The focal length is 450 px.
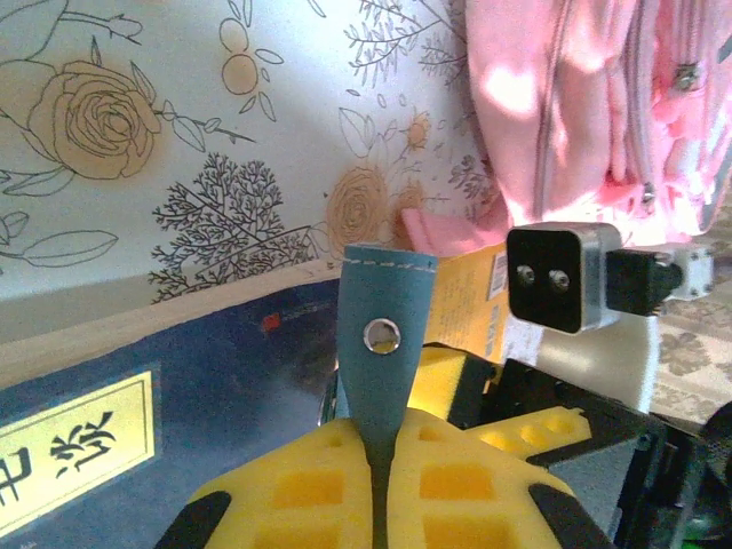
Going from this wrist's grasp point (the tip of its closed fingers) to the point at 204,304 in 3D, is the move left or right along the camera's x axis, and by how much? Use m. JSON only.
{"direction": "left", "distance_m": 0.051}

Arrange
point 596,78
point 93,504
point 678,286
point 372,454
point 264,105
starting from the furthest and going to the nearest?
point 596,78
point 678,286
point 264,105
point 93,504
point 372,454

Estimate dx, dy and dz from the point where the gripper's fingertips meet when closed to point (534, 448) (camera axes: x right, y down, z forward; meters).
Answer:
(0.043, 0.013, 0.028)

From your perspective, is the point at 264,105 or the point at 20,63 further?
the point at 264,105

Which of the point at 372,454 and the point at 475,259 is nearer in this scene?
the point at 372,454

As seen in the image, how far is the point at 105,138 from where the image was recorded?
106 millimetres

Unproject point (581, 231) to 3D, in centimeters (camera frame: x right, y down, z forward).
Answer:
(7.7, -1.6, 16.1)

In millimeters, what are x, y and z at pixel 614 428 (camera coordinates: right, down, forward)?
(73, 46, 132)

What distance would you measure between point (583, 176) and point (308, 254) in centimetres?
17.1

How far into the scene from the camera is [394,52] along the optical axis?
183 millimetres

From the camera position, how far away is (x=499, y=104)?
0.727 ft

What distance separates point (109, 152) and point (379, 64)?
0.366ft

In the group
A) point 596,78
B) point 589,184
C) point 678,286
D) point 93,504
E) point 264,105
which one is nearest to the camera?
point 93,504

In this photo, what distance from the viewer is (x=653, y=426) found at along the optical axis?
0.136 m

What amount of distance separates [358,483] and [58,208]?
0.302 feet

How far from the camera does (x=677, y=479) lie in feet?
0.457

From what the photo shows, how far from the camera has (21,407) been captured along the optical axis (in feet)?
0.314

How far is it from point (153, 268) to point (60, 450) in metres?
0.050

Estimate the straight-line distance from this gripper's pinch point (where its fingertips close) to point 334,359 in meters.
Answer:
0.092

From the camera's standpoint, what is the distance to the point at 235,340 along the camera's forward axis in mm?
139

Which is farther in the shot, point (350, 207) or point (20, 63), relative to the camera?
point (350, 207)

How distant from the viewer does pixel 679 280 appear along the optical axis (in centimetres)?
16.9

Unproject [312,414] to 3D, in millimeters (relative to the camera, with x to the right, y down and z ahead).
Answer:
(-24, 58, 185)

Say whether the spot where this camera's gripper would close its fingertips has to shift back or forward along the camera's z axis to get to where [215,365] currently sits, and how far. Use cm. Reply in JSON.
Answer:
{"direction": "forward", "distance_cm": 4.3}

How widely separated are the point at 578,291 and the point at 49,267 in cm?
16.4

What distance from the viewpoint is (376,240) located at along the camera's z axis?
0.693 ft

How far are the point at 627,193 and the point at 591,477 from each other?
0.660 feet
